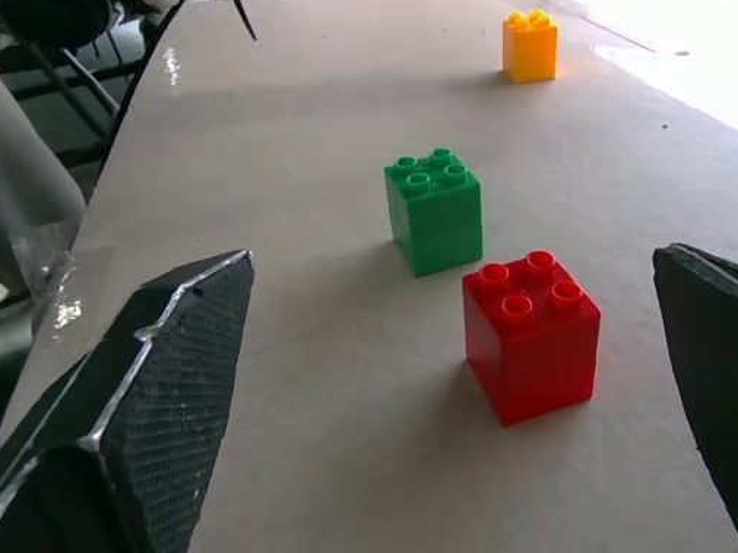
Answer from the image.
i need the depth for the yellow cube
14.9 inches.
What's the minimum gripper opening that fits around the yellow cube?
1.4 inches.
